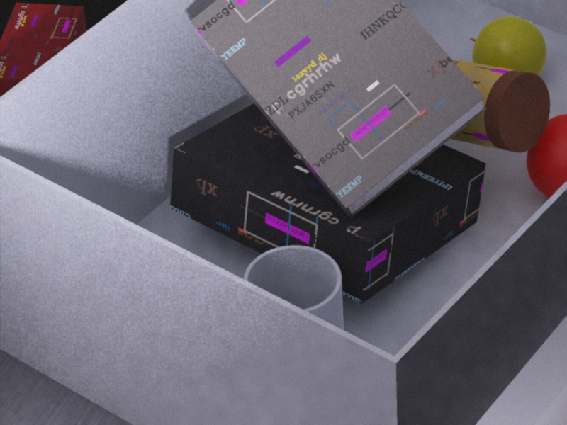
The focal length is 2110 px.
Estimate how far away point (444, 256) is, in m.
1.733
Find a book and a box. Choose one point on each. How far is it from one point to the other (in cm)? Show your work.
Book: pixel (344, 85), depth ≈ 163.7 cm
Box: pixel (295, 209), depth ≈ 165.1 cm
Difference across the image ≈ 10.3 cm
Depth difference = 165.1 - 163.7 = 1.4 cm
Straight-line distance = √(difference across the image² + depth difference²) = √(10.3² + 1.4²) = 10.4 cm
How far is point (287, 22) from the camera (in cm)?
165.6
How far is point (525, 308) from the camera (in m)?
1.488
